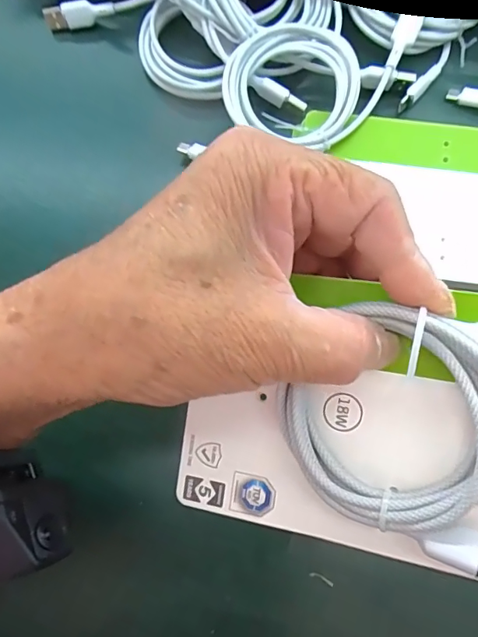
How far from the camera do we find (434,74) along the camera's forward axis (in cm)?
29.5

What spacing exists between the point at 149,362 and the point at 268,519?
0.314ft

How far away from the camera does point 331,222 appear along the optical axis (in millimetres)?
150

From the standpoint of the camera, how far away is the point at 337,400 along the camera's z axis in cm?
18.3

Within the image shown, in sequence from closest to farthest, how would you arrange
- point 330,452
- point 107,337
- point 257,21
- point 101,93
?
point 107,337, point 330,452, point 257,21, point 101,93

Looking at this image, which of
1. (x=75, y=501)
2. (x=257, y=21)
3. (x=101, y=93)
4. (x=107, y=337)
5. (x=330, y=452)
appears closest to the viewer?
(x=107, y=337)

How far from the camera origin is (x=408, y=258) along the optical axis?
150mm

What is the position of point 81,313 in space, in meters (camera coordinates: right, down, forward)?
(-0.044, -0.001, 0.134)

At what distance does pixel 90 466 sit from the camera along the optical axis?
0.27m

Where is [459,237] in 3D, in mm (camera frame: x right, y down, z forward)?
(122, -45, 263)

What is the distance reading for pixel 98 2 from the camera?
30.2 cm

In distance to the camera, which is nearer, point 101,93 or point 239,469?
point 239,469

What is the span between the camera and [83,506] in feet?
0.86

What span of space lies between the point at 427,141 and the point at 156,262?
0.710ft

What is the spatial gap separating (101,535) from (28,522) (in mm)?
128

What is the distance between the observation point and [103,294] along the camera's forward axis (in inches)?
5.21

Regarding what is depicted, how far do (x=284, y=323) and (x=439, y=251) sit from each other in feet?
0.53

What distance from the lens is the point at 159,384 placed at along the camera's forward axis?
5.47 inches

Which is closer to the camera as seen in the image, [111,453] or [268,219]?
[268,219]

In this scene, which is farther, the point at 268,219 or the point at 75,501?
the point at 75,501

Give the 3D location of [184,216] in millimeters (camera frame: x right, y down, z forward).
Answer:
(-16, -30, 138)

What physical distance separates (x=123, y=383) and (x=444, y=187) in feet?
0.72

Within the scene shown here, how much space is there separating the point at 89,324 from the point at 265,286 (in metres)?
0.05
